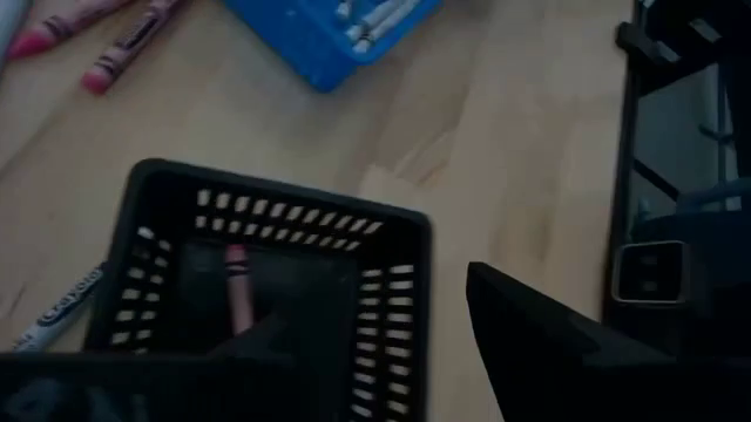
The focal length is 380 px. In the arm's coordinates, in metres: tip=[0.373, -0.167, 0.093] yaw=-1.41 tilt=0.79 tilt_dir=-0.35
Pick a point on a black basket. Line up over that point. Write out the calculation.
Black basket: at (276, 281)
Going straight down, the gripper lands at: (317, 305)
Offset right in the picture: about -0.021 m
Offset up in the picture: about 0.010 m
Picture right, in the arm's axes = (cos(yaw), sin(yaw)) = (cos(-1.41), sin(-1.41)) = (0.160, -0.987)
Picture up, in the arm's axes = (-sin(yaw), cos(yaw)) = (0.987, 0.160)
Move = offset right * picture right + offset up * picture up = -0.021 * (0.160, -0.987) + 0.010 * (0.987, 0.160) = (0.007, 0.022) m
New position = tip + move = (0.373, -0.167) + (0.007, 0.022) = (0.380, -0.145) m
Length of the move = sqrt(0.007^2 + 0.022^2) = 0.023 m
Lined up before the move (within 0.02 m)? 0.023 >= 0.02, so no
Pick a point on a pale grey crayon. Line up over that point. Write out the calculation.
Pale grey crayon: at (53, 315)
Going straight down, the gripper lands at: (317, 305)
Offset right in the picture: about -0.103 m
Offset up in the picture: about -0.008 m
Picture right, in the arm's axes = (cos(yaw), sin(yaw)) = (cos(-1.41), sin(-1.41)) = (0.160, -0.987)
Picture up, in the arm's axes = (-sin(yaw), cos(yaw)) = (0.987, 0.160)
Move = offset right * picture right + offset up * picture up = -0.103 * (0.160, -0.987) + (-0.008) * (0.987, 0.160) = (-0.024, 0.100) m
New position = tip + move = (0.373, -0.167) + (-0.024, 0.100) = (0.349, -0.067) m
Length of the move = sqrt((-0.024)^2 + 0.100^2) = 0.103 m
Lined up before the move (within 0.02 m)? 0.103 >= 0.02, so no
